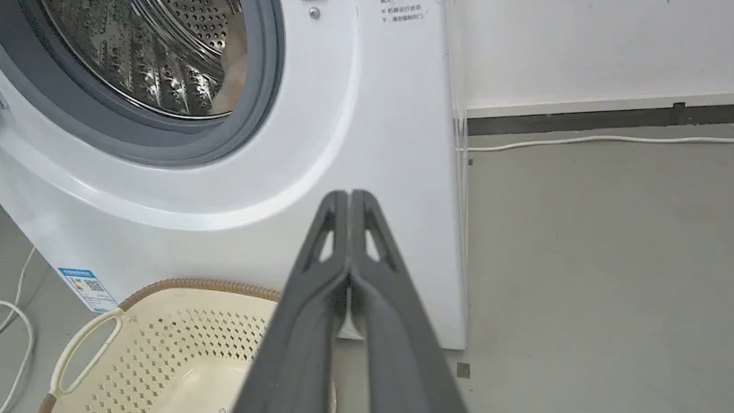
* **pixel [130, 167] depth (from camera):** 0.491 m
* **pixel [592, 33] vs pixel [214, 59] nearer:** Pixel [214, 59]
* **depth at pixel [90, 34]:** 0.513 m
